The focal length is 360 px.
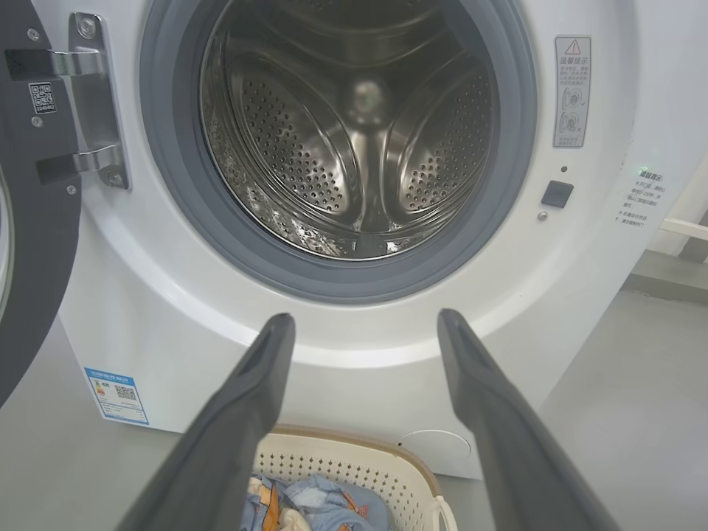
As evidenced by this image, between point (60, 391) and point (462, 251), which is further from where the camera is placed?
point (60, 391)

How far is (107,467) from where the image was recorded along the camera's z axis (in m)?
0.507

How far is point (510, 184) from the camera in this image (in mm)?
307

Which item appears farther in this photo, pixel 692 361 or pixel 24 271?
pixel 692 361

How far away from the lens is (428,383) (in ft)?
1.387

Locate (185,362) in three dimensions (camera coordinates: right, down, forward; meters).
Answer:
(-0.200, 0.116, 0.439)

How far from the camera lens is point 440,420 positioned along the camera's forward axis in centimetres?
45.9

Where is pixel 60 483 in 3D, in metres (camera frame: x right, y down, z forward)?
(-0.392, 0.291, 0.482)

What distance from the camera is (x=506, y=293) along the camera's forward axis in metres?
0.363

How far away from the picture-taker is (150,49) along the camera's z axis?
27.6 cm

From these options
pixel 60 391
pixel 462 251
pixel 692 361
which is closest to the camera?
pixel 462 251

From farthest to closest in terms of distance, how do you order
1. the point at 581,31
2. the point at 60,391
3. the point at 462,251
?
the point at 60,391 → the point at 462,251 → the point at 581,31

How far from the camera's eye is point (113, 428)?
1.817ft

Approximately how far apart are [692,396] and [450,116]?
92.9 centimetres

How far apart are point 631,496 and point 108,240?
83.0cm

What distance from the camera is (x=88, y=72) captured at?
0.274 metres

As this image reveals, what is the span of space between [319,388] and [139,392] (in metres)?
0.243

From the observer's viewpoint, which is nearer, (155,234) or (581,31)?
(581,31)

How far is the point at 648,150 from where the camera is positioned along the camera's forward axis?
0.863ft

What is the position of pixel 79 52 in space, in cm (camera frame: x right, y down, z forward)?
(-20.9, -16.2, 26.8)

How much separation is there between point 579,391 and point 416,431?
0.480 metres

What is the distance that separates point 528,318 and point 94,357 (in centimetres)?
51.0

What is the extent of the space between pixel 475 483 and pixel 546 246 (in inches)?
15.92
